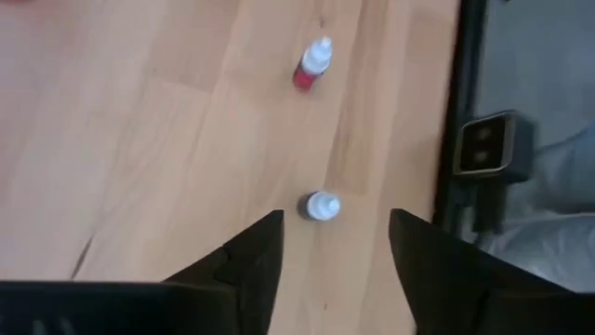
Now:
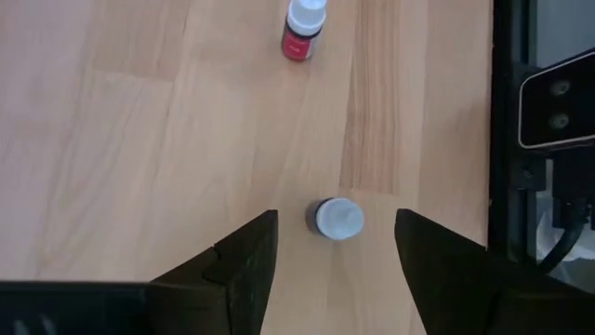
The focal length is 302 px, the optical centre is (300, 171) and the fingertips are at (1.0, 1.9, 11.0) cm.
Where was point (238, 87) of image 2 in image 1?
[257, 103]
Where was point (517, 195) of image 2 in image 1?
[452, 207]
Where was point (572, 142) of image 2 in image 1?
[486, 172]
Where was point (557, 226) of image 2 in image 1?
[474, 230]
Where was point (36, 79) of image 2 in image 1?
[110, 80]
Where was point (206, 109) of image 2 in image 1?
[232, 118]
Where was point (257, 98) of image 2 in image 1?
[270, 113]
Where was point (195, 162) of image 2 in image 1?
[221, 157]
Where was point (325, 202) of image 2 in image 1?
[314, 194]
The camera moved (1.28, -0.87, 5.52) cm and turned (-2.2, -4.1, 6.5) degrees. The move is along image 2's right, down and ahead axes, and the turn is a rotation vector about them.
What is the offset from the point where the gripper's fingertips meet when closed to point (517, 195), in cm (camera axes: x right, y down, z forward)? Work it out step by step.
In image 1: (452, 207)
Lens distortion: small
Corrected for the turn = (452, 207) rotated by (2.2, 4.1, -6.5) degrees = (482, 177)
Shift in x = 482 - 517 = -35 px
Pixels from centre = 482 - 300 = 182 px
Depth = (focal length · move right - pixels from centre · move ahead) / shift = (302 · 1.28 - 182 · 5.52) / (-35) = (386.56 - 1004.64) / (-35) = -618.08 / (-35) = 17.7 cm
Right of the camera ≈ 12.9 cm
Down from the camera ≈ 1.4 cm
From the fingertips = (right, down, depth) - fingertips = (12.9, 1.4, 17.7) - (1.0, 1.9, 11.0) = (11.9, -0.5, 6.7) cm
Between the fingers? no
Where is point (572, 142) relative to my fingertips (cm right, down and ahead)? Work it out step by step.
In image 1: (486, 172)
Lens distortion: small
Corrected for the turn = (486, 172) rotated by (2.2, 4.1, -6.5) degrees = (516, 137)
Shift in x = 516 - 572 = -56 px
Pixels from centre = 516 - 300 = 216 px
Depth = (focal length · move right - pixels from centre · move ahead) / shift = (302 · 1.28 - 216 · 5.52) / (-56) = (386.56 - 1192.32) / (-56) = -805.76 / (-56) = 14.4 cm
Right of the camera ≈ 13.2 cm
Down from the camera ≈ -1.4 cm
From the fingertips = (right, down, depth) - fingertips = (13.2, -1.4, 14.4) - (1.0, 1.9, 11.0) = (12.2, -3.3, 3.4) cm
Between the fingers? no
